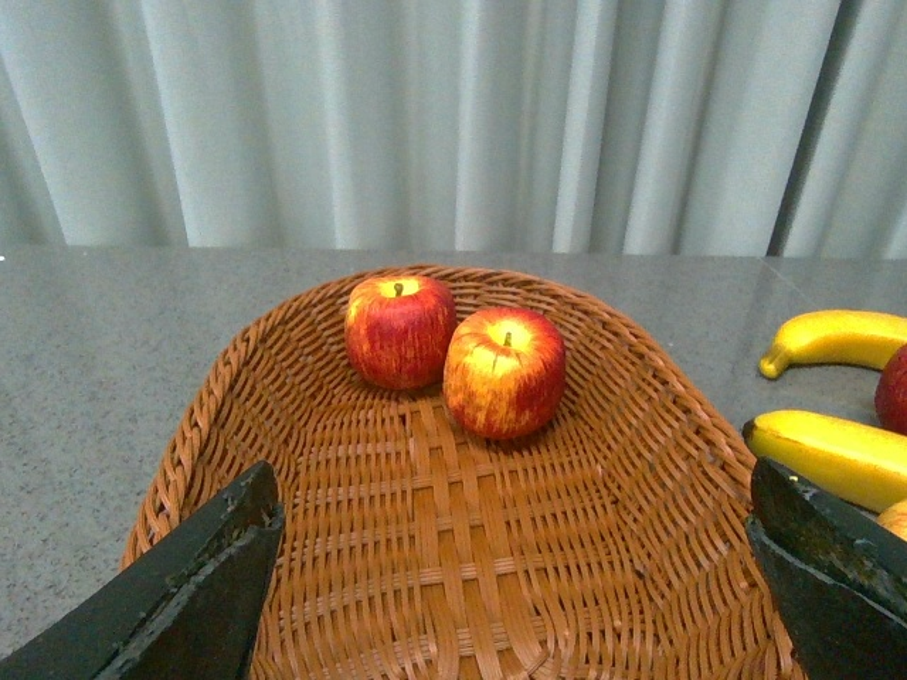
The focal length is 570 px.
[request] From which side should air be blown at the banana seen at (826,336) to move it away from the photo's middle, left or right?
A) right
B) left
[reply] B)
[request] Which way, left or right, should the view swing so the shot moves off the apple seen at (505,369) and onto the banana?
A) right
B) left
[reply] A)
